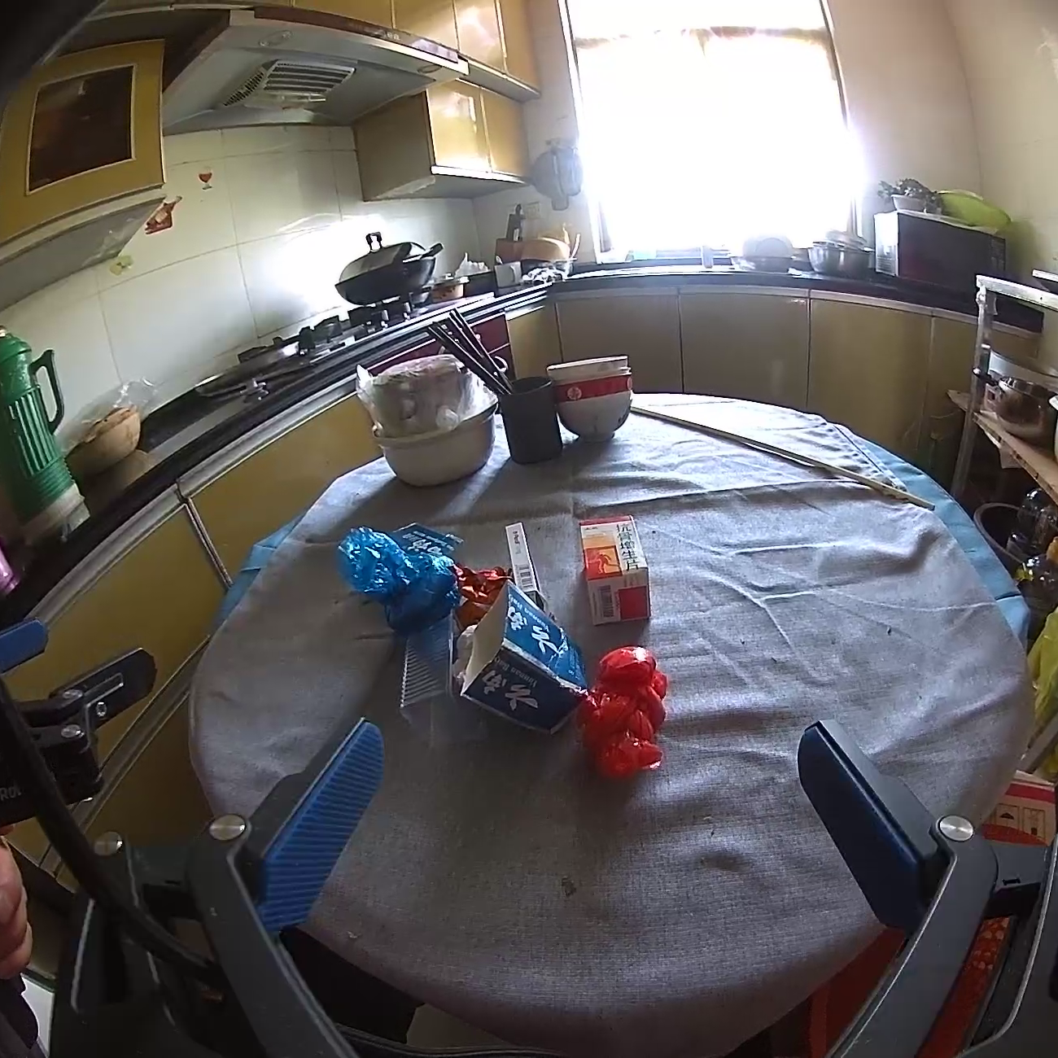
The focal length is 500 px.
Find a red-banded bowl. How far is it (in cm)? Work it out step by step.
Position in the image: (592, 400)
Edge pixels: (558, 413), (631, 402)
Apparent span = sqrt((631 - 558)**2 + (413 - 402)**2) = 74 px
Real span ~ 10.1 cm
Distance from the camera = focal length * real span / apparent span = 500 * 10.1 / 74 = 68.2 cm
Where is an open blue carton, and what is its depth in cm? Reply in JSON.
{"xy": [522, 664], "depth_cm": 28.7}
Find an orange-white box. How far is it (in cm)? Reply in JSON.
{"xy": [616, 570], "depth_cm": 37.2}
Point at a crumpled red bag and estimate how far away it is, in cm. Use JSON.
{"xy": [624, 721], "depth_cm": 27.7}
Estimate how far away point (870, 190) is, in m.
1.30
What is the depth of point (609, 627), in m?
0.39
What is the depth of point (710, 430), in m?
0.69
